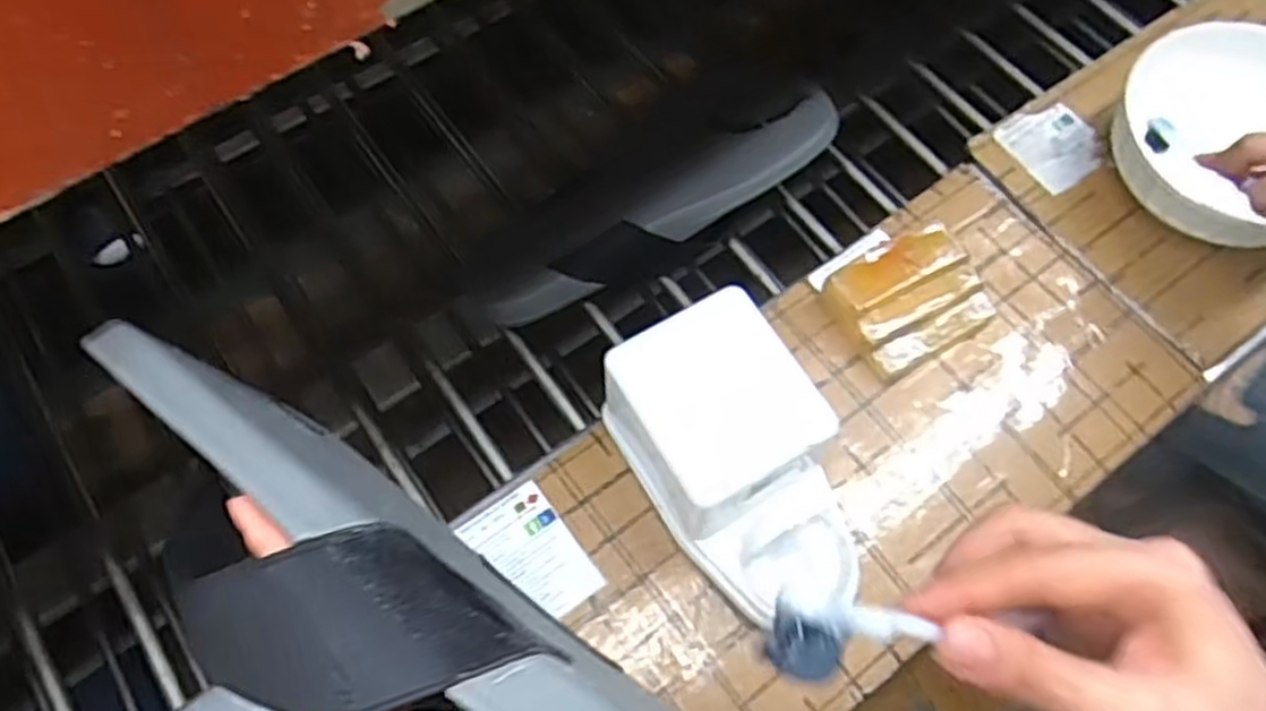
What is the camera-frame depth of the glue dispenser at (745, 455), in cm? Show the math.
Edges: (678, 311), (855, 599)
Actual size parallel to the image plane ≈ 20.2 cm
Apparent size = √((855 − 678)² + (599 − 311)²) = 338 px
Focal length ≈ 850 px
Depth = focal length × actual size ÷ apparent size = 850 × 20.2 ÷ 338 = 50.8 cm
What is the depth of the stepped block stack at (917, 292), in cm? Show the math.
Edges: (843, 334), (971, 260)
Actual size parallel to the image plane ≈ 10.2 cm
Apparent size = √((971 − 843)² + (334 − 260)²) = 148 px
Depth = focal length × actual size ÷ apparent size = 850 × 10.2 ÷ 148 = 58.6 cm
